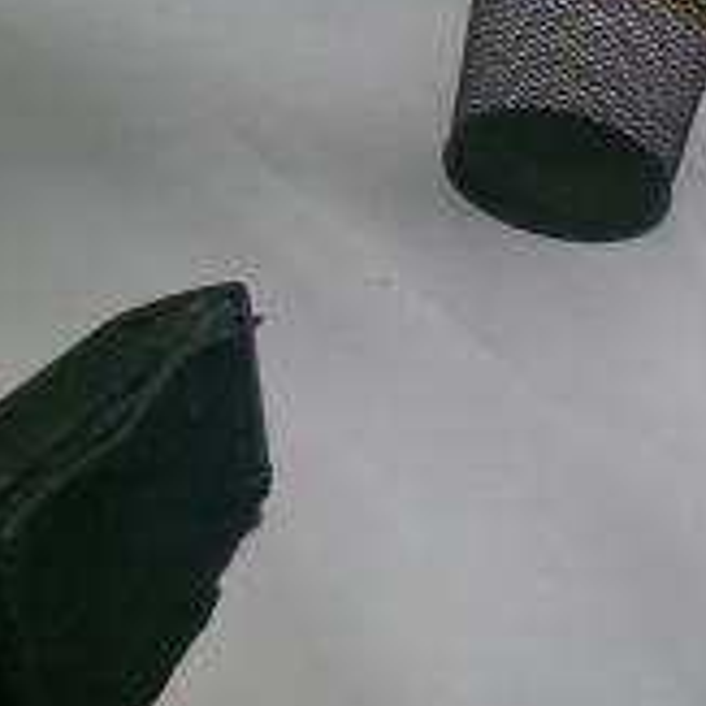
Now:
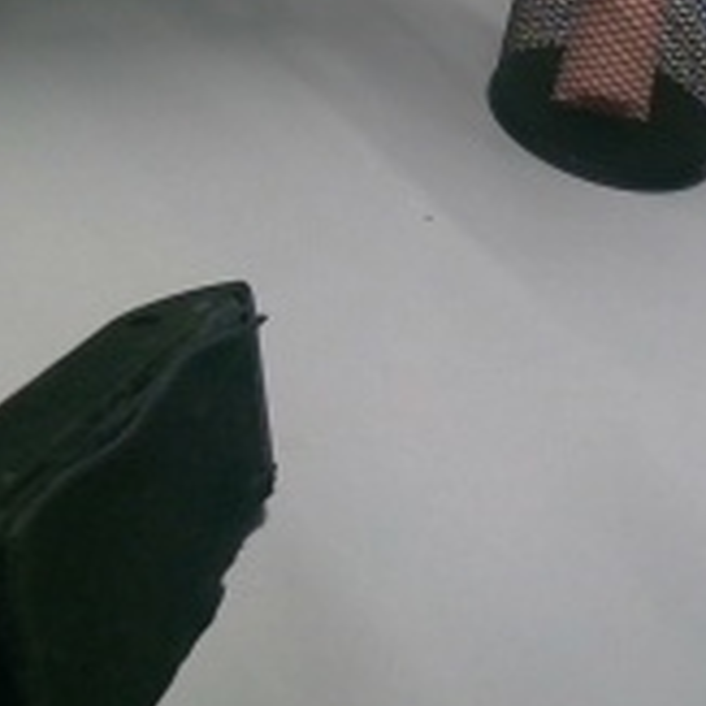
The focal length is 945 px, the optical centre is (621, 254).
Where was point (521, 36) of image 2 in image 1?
[474, 102]
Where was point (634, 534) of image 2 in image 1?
[589, 576]
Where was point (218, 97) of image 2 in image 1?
[182, 179]
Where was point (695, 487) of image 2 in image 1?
[649, 526]
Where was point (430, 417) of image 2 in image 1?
[390, 475]
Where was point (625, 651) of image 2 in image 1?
[581, 689]
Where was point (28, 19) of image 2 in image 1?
out of view
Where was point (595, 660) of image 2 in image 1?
[551, 699]
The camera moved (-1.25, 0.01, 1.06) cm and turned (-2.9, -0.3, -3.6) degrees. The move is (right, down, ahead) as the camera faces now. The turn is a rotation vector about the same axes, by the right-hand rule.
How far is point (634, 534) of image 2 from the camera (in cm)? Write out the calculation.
Same point in image 1: (589, 576)
Lens distortion: small
With the camera's turn undone = (589, 576) rotated by (2.9, 0.3, 3.6) degrees = (576, 521)
Disparity in x = 576 - 634 = -58 px
Pixels from centre = 576 - 621 = -45 px
Depth = (focal length * move right - pixels from centre * move ahead) / disparity = (945 * (-1.25) - (-45) * 1.06) / (-58) = (-1181.25 - (-47.7)) / (-58) = -1133.55 / (-58) = 19.5 cm
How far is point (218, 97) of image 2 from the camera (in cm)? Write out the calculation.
Same point in image 1: (182, 179)
Lens distortion: small
With the camera's turn undone = (182, 179) rotated by (2.9, 0.3, 3.6) degrees = (192, 103)
Disparity in x = 192 - 218 = -26 px
Pixels from centre = 192 - 621 = -429 px
Depth = (focal length * move right - pixels from centre * move ahead) / disparity = (945 * (-1.25) - (-429) * 1.06) / (-26) = (-1181.25 - (-454.74)) / (-26) = -726.51 / (-26) = 27.9 cm
